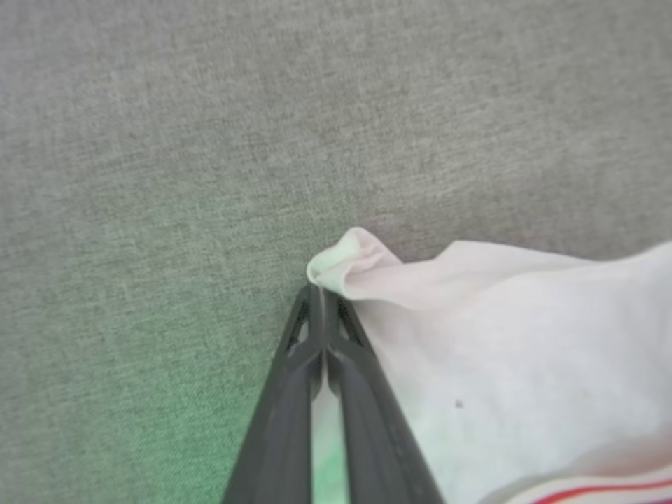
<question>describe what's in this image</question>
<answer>Dark gripper jaws come up from the bottom edge at a bunched bit of thin white material with a red stripe near the corner, over a grey woven surface with a green tint at lower left.</answer>
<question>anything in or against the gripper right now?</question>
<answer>Yes, its tips are at a pinched-up fold of thin white material.</answer>
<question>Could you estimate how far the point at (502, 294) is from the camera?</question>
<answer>95 mm.</answer>
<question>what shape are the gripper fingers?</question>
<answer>long, tapering to narrow tips</answer>
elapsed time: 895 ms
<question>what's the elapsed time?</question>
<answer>895 ms</answer>
